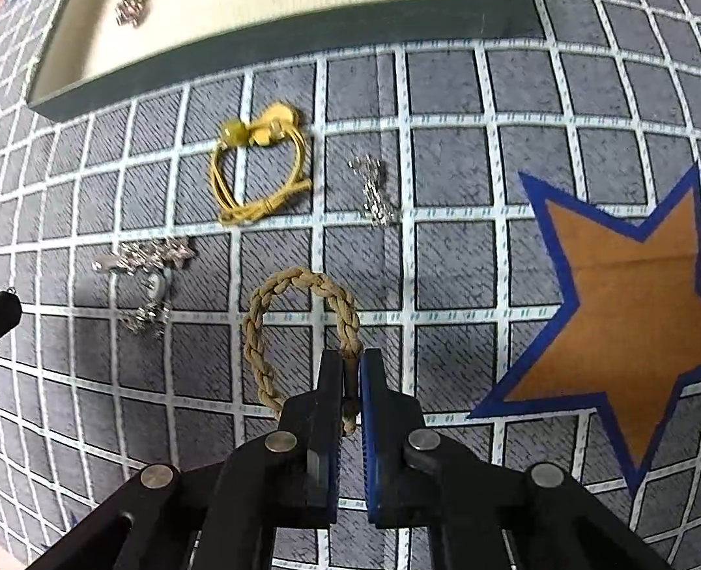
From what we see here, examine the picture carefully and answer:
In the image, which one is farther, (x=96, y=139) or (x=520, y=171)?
(x=96, y=139)

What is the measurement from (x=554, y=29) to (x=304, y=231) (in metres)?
0.163

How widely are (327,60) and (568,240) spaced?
140 millimetres

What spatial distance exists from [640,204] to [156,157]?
0.795ft

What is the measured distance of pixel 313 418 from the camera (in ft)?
0.282

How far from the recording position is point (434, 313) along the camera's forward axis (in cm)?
16.0

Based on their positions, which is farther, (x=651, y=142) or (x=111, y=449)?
(x=111, y=449)

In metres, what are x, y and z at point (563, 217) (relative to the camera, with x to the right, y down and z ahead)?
(0.090, -0.027, 0.151)

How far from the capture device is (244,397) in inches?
6.83

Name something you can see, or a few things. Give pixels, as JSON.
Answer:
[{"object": "braided tan cord bracelet", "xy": [293, 333]}, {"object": "yellow elastic hair tie", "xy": [257, 169]}]

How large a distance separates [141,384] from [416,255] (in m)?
0.152

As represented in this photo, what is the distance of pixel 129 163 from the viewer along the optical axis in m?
0.193

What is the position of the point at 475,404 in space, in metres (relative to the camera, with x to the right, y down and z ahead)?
(0.051, 0.049, 0.155)

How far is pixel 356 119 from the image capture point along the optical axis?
17.0 cm

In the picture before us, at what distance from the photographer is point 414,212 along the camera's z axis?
0.533 ft

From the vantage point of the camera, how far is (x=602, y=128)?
0.149m

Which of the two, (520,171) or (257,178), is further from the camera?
(257,178)

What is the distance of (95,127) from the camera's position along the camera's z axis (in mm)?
202
